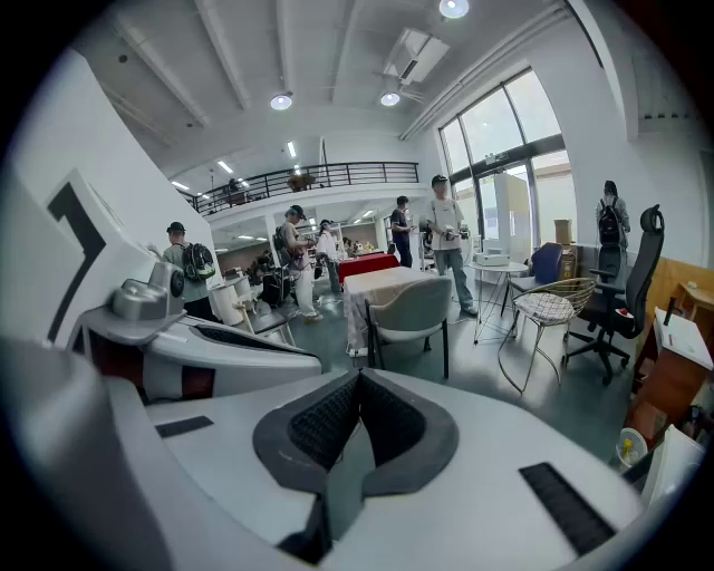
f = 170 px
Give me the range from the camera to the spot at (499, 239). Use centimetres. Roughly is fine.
Its depth is about 246 cm.
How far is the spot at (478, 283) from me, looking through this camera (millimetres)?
Depth: 2701 mm.
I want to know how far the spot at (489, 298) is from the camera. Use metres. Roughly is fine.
Estimated at 2.08 m.
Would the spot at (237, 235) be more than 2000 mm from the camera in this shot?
Yes
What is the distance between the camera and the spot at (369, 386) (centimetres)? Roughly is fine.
Estimated at 9 cm.
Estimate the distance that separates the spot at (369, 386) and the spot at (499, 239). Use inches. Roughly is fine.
About 140 in.
